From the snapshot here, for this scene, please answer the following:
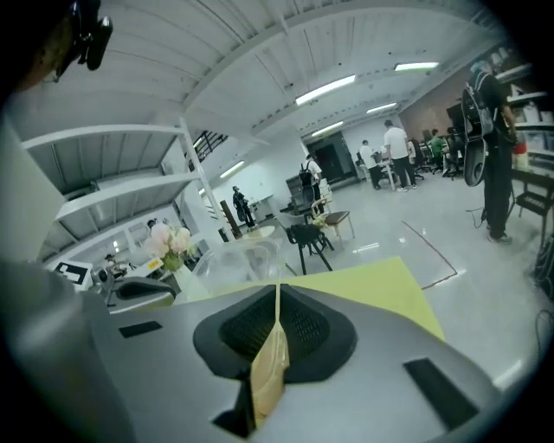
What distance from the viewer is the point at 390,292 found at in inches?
8.81

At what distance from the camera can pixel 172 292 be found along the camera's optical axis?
0.152 m

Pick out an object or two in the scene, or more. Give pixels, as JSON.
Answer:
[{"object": "box", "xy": [238, 259]}]

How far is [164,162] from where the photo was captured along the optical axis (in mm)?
1076

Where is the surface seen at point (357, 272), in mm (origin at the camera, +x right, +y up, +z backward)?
(228, -150, -328)

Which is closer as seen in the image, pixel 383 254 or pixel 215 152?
pixel 383 254

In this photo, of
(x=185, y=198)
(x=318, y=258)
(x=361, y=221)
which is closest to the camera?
(x=185, y=198)

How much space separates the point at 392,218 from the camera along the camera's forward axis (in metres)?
1.767

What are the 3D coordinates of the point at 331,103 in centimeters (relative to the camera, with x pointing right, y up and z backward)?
(153.8, 338.5, -286.4)

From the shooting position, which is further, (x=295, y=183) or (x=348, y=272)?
(x=295, y=183)

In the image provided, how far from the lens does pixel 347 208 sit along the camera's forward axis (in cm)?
307.4

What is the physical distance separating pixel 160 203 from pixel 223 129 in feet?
6.727

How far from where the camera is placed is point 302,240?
1.364 m

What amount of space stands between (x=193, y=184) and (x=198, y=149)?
11.793ft

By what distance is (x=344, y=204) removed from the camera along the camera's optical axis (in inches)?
133.39

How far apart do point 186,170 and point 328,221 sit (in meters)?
1.704

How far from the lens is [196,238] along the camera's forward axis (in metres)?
0.765

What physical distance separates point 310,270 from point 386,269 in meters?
1.484
